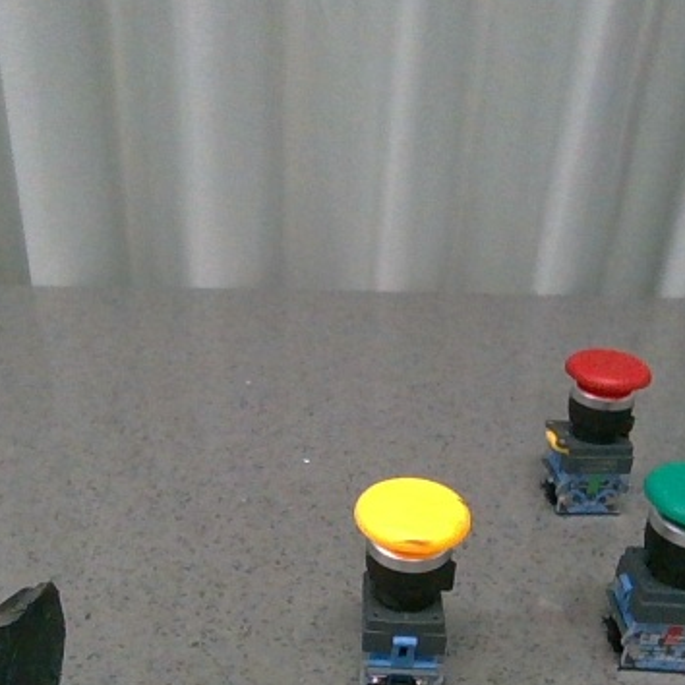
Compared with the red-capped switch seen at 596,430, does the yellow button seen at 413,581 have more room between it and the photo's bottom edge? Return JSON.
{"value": "no"}

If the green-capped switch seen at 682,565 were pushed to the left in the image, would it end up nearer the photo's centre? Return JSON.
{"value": "yes"}

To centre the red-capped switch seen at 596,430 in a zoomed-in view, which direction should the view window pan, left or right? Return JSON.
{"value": "right"}

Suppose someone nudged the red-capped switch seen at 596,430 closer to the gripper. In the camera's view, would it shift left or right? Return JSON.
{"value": "left"}

